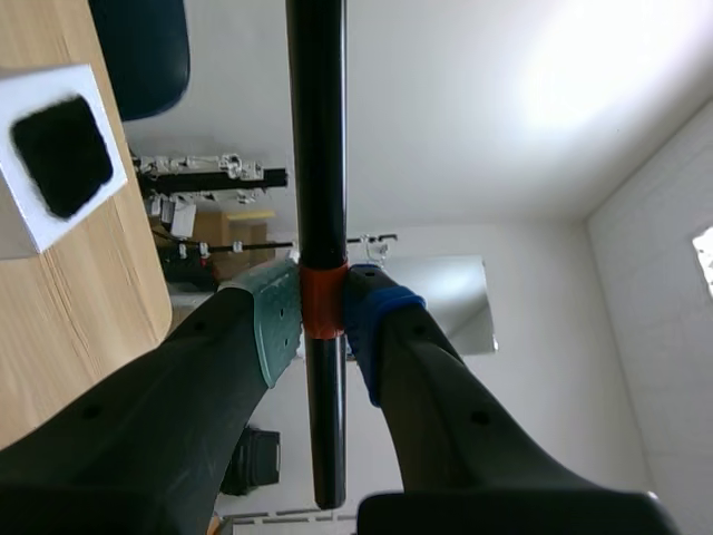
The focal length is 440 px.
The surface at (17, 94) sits 0.3 m from the camera.
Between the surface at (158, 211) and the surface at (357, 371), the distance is 1.3 m.
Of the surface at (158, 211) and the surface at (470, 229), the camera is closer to the surface at (158, 211).
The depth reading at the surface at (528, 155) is 2.1 m.
